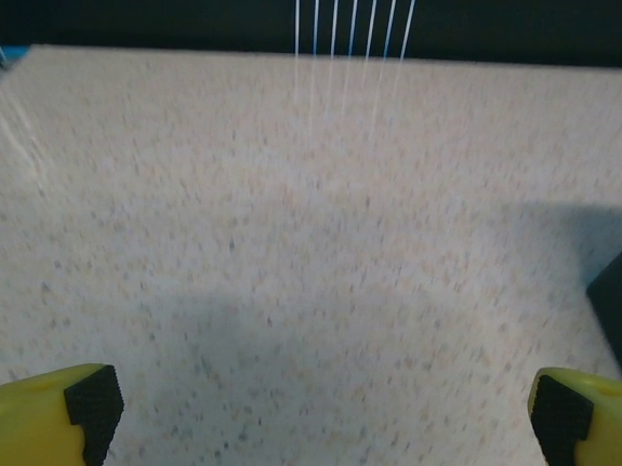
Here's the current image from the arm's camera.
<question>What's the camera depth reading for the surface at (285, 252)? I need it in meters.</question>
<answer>0.254</answer>
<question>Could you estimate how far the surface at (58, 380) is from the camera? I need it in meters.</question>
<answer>0.081</answer>
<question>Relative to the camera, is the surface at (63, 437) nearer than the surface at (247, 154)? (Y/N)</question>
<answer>Y</answer>
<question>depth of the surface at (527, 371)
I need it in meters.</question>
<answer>0.210</answer>
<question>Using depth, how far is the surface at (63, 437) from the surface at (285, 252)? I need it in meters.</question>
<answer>0.182</answer>
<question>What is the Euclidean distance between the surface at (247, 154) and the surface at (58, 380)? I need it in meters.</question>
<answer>0.249</answer>
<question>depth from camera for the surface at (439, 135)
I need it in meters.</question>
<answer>0.340</answer>
